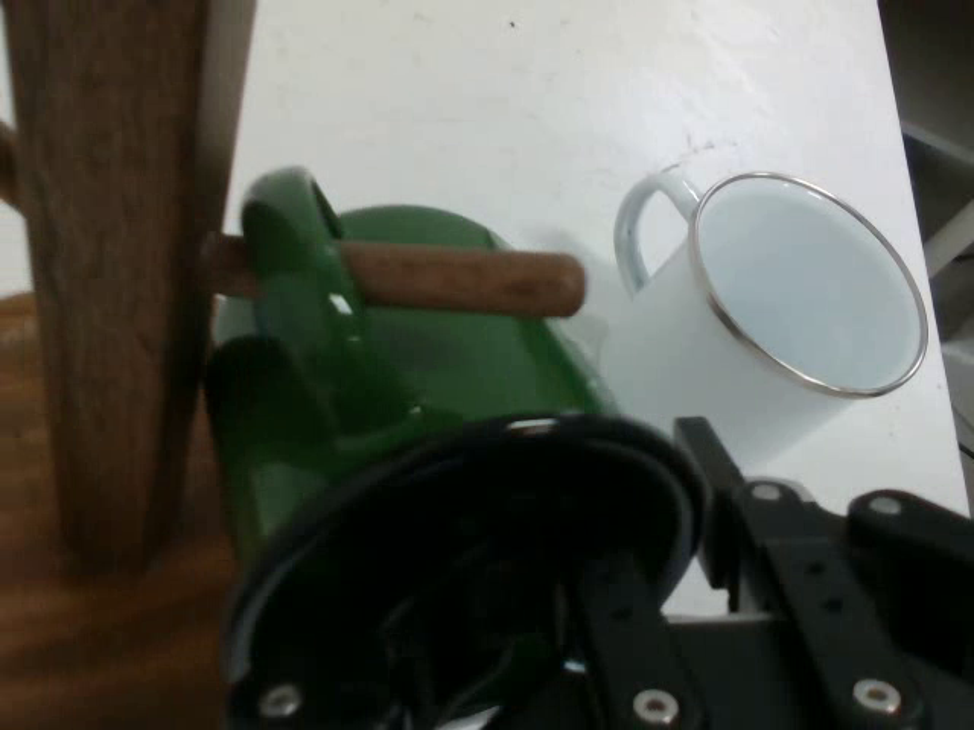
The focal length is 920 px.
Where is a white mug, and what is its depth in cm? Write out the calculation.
Pixel: (790, 306)
Edges: (749, 462), (784, 175)
Span in pixels = sqrt((784 - 749)**2 + (462 - 175)**2) = 289 px
Real span ~ 9.7 cm
Distance = focal length * real span / span in pixels = 920 * 9.7 / 289 = 30.9 cm
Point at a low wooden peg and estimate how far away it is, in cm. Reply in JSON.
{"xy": [457, 282], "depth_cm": 12.3}
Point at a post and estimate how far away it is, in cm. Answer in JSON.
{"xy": [114, 259], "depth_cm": 12.4}
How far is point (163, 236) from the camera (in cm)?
12.1
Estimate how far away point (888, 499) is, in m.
0.148
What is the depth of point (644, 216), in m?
0.396
